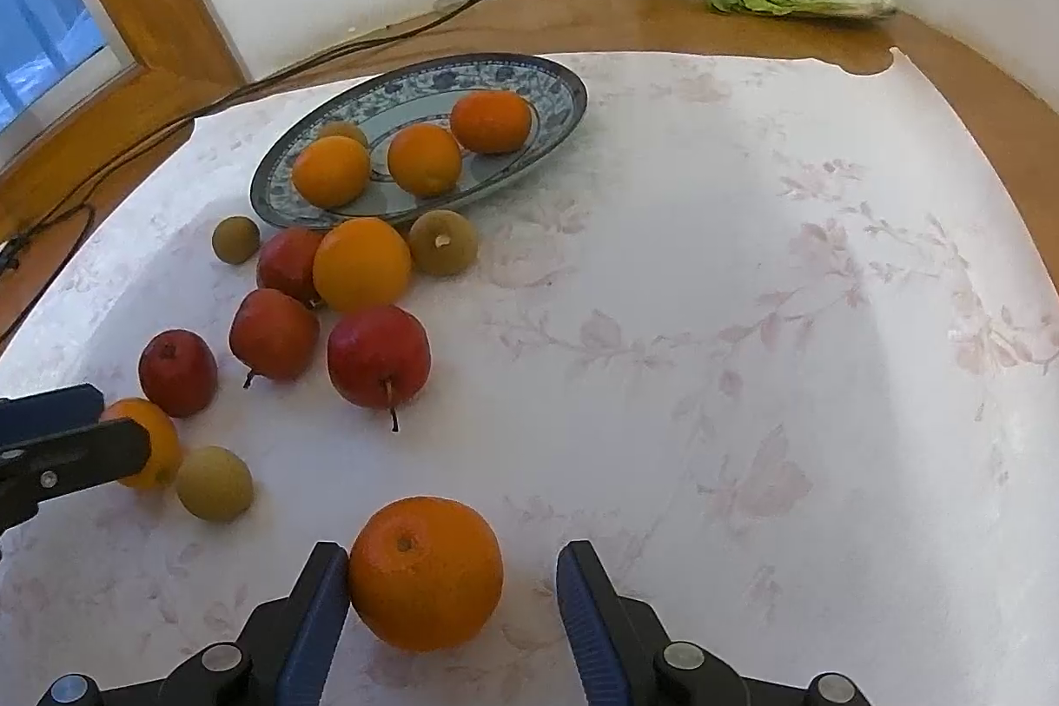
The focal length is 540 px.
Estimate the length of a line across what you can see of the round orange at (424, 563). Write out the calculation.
True size ~ 3.4 cm
Edges: (415, 497), (437, 649)
Size in pixels = sqrt((437 - 415)**2 + (649 - 497)**2) = 154 px
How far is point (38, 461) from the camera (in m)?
0.12
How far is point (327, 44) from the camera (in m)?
0.47
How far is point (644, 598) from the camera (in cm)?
11.9
